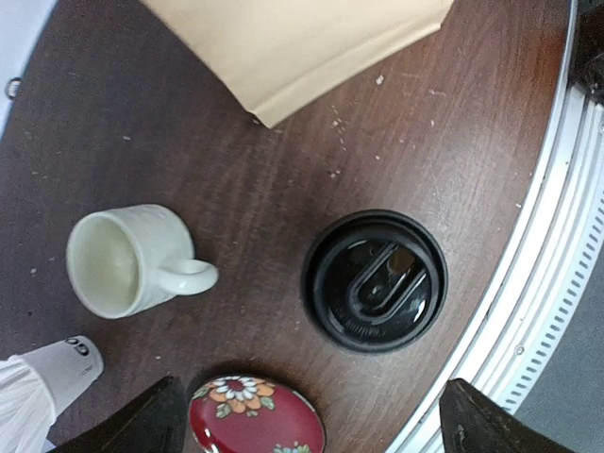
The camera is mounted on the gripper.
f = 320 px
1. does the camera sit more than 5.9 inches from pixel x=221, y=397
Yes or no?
yes
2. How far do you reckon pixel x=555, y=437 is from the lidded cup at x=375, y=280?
Around 16.0 inches, point to point.
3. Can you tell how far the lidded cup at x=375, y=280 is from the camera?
Maybe 6.7 inches.
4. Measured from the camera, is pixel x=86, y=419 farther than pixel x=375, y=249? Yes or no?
yes
